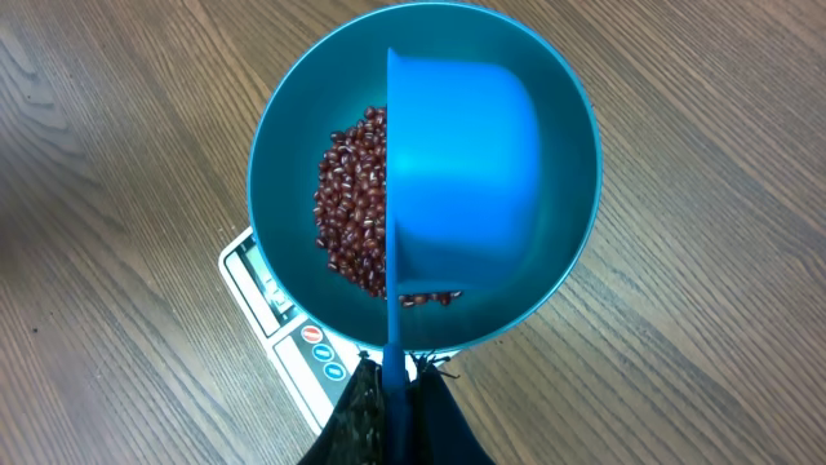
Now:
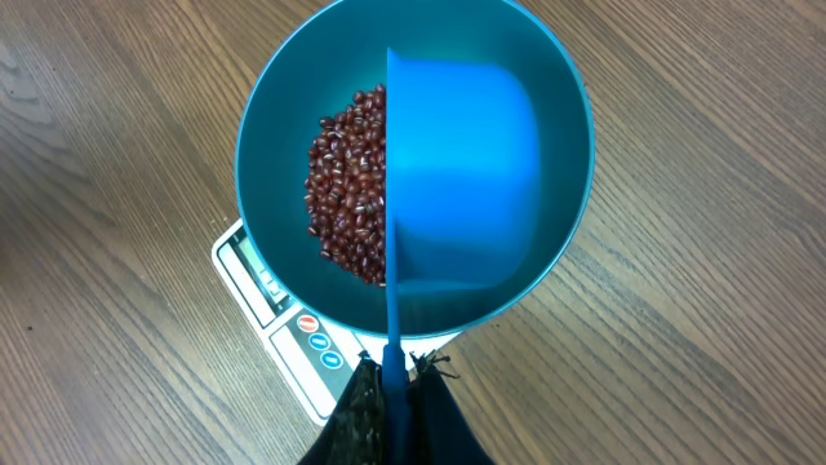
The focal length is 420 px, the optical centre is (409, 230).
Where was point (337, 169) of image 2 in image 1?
[346, 183]
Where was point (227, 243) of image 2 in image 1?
[235, 252]
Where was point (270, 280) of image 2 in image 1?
[276, 290]
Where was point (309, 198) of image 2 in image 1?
[318, 210]
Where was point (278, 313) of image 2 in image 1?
[282, 323]
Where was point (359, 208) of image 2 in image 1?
[367, 222]
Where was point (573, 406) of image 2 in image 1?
[575, 425]
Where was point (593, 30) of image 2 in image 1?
[601, 53]
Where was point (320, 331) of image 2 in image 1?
[324, 342]
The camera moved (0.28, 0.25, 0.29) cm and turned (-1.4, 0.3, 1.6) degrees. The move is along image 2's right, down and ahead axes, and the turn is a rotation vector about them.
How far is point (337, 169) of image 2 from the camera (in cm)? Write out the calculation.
Match in image 1: (346, 183)
Lens distortion: small
Without the rotation = (346, 183) rotated by (1.4, -0.3, -1.6) degrees = (342, 174)
Disparity in x = 342 − 337 = 5 px, too small to triangulate
Depth ≈ 24.0 cm
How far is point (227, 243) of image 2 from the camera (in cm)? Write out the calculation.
Match in image 1: (235, 252)
Lens distortion: small
Without the rotation = (235, 252) rotated by (1.4, -0.3, -1.6) degrees = (233, 247)
Disparity in x = 233 − 227 = 6 px, too small to triangulate
Depth ≈ 30.0 cm
